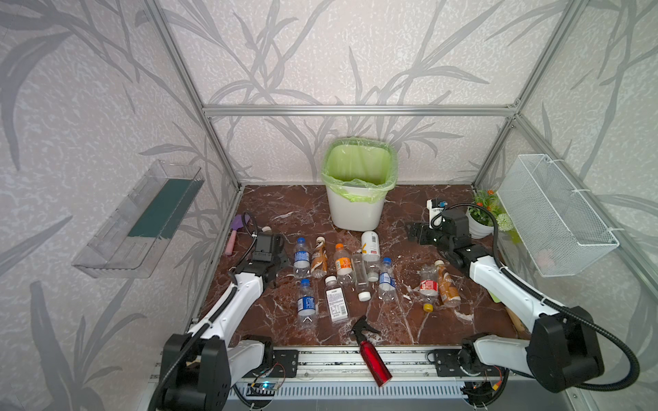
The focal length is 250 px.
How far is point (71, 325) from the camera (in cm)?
52.9
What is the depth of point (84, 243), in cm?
55.2
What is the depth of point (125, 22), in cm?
65.7
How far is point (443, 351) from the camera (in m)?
0.768
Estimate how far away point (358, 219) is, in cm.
101.6
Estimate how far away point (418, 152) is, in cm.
116.8
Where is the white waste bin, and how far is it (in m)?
(346, 213), 0.975 m
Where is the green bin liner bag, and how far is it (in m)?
(362, 170), 1.063 m
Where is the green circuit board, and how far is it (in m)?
(269, 387), 0.707 m
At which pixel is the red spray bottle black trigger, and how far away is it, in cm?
(378, 370), 71.5 cm
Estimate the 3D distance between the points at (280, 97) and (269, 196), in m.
0.456
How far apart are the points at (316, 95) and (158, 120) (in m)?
0.517
